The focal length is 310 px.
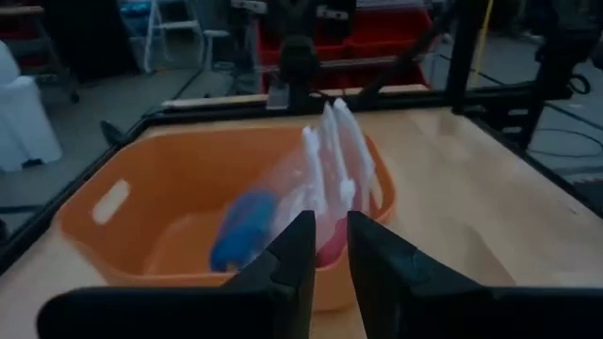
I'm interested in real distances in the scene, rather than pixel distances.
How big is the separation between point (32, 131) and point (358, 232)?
279.0 cm

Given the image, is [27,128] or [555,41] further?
[27,128]

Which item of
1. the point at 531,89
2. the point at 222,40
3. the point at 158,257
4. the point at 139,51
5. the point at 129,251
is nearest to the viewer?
the point at 129,251

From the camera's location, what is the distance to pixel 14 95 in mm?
1943

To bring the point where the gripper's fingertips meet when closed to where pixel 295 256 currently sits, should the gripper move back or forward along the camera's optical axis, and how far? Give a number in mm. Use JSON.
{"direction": "back", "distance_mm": 40}

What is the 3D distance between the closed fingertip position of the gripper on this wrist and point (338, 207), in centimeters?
11.9

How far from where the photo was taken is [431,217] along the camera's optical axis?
39.6cm

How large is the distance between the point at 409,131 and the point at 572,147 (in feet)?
6.881

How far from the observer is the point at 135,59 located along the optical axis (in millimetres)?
4081

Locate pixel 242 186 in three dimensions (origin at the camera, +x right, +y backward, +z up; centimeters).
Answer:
(-7.8, -39.4, -1.9)

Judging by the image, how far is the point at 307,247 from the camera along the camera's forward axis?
0.076 m

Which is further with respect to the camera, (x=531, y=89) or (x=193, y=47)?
(x=193, y=47)

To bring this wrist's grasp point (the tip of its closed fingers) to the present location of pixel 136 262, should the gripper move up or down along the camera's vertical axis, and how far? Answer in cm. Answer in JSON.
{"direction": "down", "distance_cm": 7.9}

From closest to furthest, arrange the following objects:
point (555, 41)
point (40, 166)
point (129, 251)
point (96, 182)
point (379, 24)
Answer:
point (96, 182) → point (129, 251) → point (555, 41) → point (379, 24) → point (40, 166)

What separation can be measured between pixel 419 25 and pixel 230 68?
1727 mm

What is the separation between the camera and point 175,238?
1.253 ft

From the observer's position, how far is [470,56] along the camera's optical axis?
2.121 feet

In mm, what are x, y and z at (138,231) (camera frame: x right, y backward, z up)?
(-186, -343, -67)

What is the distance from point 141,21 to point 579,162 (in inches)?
196.03

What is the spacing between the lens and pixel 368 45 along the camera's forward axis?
1870mm

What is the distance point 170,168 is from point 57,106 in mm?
3838

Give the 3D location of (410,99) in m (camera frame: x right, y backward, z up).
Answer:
(0.258, -0.734, 0.176)

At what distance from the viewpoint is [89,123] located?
279.3 cm

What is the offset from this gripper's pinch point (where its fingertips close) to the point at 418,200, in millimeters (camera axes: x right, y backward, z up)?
(152, -319, -20)

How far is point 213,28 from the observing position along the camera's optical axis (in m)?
2.804

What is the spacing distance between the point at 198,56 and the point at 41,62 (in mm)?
1864

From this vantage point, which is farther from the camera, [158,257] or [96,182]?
[158,257]
